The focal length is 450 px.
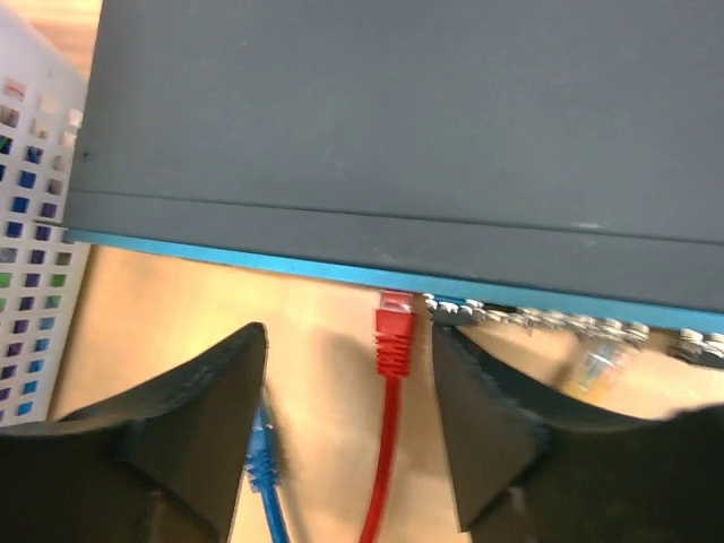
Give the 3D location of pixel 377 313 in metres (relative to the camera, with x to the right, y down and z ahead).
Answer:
(0.004, 0.013, 0.155)

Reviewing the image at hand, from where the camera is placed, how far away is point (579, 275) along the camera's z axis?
0.344 feet

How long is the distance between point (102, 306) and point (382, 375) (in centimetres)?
14.5

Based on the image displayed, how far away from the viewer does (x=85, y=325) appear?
0.704 ft

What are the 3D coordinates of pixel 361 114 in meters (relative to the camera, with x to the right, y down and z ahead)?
(-0.001, -0.045, 0.127)

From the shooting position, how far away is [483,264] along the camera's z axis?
0.112 metres

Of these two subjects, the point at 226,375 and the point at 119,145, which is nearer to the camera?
the point at 226,375

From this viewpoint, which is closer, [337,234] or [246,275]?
[337,234]

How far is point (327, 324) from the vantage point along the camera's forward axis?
0.172 m

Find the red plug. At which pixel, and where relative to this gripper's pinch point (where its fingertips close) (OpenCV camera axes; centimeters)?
(393, 326), offset (1.5, -0.2, 0.1)

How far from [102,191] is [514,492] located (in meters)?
0.161

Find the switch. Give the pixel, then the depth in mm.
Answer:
(396,125), 123 mm

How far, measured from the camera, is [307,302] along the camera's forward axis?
176 mm

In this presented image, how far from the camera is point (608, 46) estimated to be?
4.18 inches

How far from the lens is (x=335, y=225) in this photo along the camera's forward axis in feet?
0.416

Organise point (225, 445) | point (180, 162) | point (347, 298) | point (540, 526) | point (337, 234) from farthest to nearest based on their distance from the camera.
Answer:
point (347, 298), point (180, 162), point (337, 234), point (225, 445), point (540, 526)

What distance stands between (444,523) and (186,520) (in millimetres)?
101

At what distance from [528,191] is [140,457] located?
98 mm

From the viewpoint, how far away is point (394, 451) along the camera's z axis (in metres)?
0.156
